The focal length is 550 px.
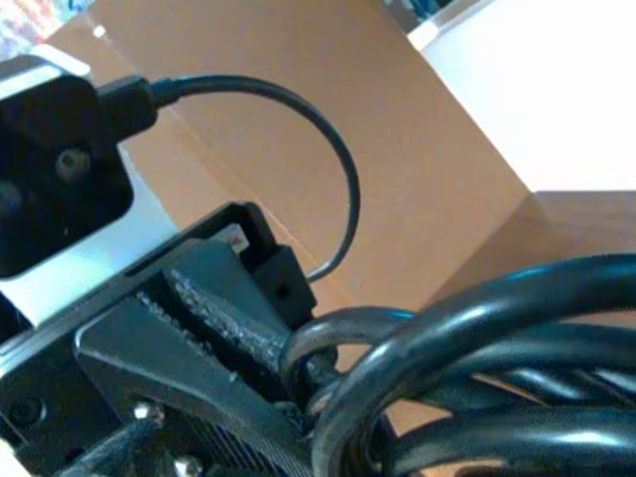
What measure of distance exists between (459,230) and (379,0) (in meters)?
0.447

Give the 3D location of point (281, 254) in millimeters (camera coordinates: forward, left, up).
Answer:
(194, 13, -6)

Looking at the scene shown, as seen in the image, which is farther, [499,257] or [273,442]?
[499,257]

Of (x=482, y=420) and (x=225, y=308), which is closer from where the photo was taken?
(x=482, y=420)

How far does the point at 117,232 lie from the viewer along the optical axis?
15.9 centimetres

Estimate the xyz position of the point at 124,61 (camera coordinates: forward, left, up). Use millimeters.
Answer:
(910, 314, 287)

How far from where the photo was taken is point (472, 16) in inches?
32.98

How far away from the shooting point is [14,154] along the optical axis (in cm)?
12.9

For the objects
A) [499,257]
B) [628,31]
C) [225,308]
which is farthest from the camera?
[499,257]

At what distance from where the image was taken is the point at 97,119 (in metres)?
0.140

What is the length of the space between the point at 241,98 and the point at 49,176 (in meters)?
0.847

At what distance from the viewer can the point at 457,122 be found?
104.3 centimetres

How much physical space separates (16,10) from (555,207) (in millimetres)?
2303

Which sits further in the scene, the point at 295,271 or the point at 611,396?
the point at 295,271

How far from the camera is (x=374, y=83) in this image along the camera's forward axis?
1.003m

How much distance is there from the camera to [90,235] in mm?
152

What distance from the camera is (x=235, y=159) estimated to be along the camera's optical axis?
3.130 ft

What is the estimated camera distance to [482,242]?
3.492ft

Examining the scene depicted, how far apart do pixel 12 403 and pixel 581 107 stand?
2.717ft

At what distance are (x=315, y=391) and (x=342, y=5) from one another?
97.7 centimetres

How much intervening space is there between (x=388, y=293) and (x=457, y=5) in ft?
1.656

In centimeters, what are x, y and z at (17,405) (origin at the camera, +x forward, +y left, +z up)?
(13.8, 7.6, -4.2)

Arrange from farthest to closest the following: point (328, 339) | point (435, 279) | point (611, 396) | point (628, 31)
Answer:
point (435, 279)
point (628, 31)
point (328, 339)
point (611, 396)
